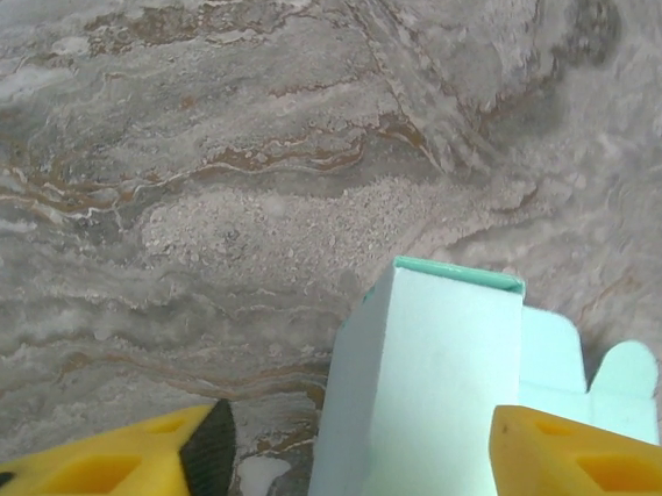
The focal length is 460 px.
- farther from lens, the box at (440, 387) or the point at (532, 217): point at (532, 217)
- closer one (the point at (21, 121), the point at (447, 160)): point at (21, 121)
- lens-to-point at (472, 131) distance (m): 0.286
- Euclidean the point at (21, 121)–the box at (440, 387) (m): 0.230
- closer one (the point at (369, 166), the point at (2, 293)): point at (2, 293)
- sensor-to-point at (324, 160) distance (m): 0.255
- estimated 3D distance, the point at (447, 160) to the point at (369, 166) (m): 0.050
